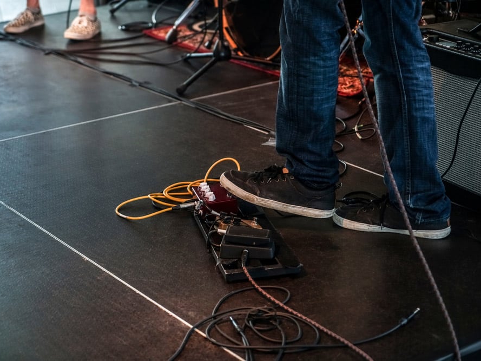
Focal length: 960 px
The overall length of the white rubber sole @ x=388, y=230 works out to 0.29 metres.
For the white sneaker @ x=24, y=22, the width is 0.08 metres.
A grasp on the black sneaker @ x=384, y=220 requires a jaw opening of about 0.09 metres.
